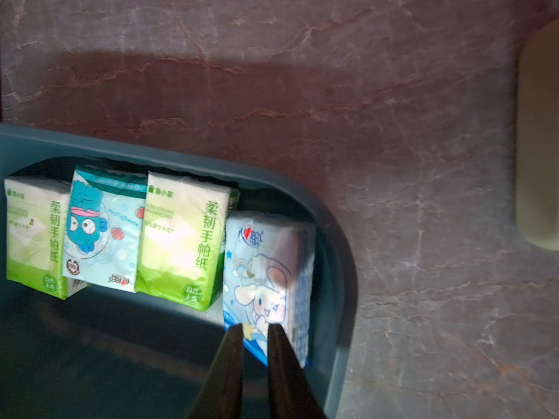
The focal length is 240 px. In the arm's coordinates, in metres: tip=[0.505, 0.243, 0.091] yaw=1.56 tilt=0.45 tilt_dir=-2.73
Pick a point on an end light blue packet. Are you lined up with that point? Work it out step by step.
End light blue packet: pixel (268, 268)
Where the gripper would land: (264, 304)
Gap right in the image: about 0.002 m
Gap up in the image: about 0.018 m
Image right, in the arm's axes = (cos(yaw), sin(yaw)) = (cos(1.56), sin(1.56)) = (0.011, 1.000)
Image up, in the arm's axes = (-sin(yaw), cos(yaw)) = (-1.000, 0.011)
Move = gap right * image right + gap up * image up = 0.002 * (0.011, 1.000) + 0.018 * (-1.000, 0.011) = (-0.018, 0.002) m
Target = tip + move = (0.505, 0.243) + (-0.018, 0.002) = (0.487, 0.245) m
Distance to move = sqrt((-0.018)^2 + 0.002^2) = 0.018 m
Lined up (within 0.02 m)? 0.018 < 0.02, so yes
